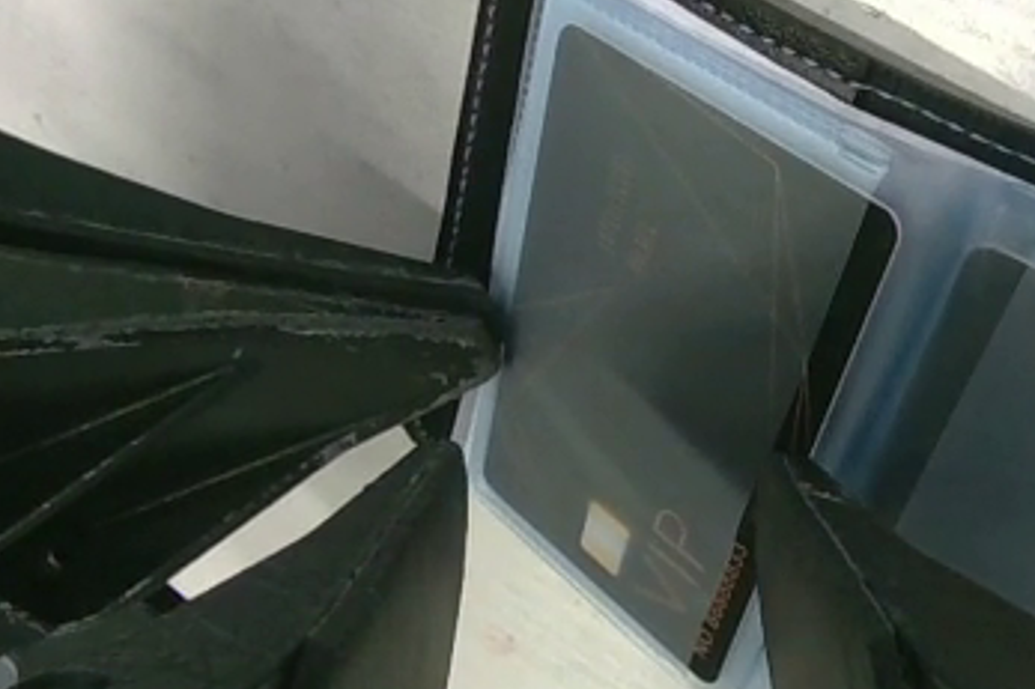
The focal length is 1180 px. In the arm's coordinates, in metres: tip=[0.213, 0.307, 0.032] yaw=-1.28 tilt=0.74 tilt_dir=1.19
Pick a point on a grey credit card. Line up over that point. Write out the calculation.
Grey credit card: pixel (693, 281)
Going straight down, the gripper lands at: (693, 410)
Gap right in the picture ≈ -0.001 m
Gap up in the picture ≈ 0.019 m
Picture right, in the arm's axes = (cos(yaw), sin(yaw)) = (cos(-1.28), sin(-1.28)) = (0.287, -0.958)
Picture up, in the arm's axes = (-sin(yaw), cos(yaw)) = (0.958, 0.287)
Move = gap right * picture right + gap up * picture up = -0.001 * (0.287, -0.958) + 0.019 * (0.958, 0.287) = (0.018, 0.006) m
Goal = tip + move = (0.213, 0.307) + (0.018, 0.006) = (0.231, 0.313) m
Distance to move = sqrt(0.018^2 + 0.006^2) = 0.019 m
Lined up before the move (within 0.02 m)? 0.019 < 0.02, so yes
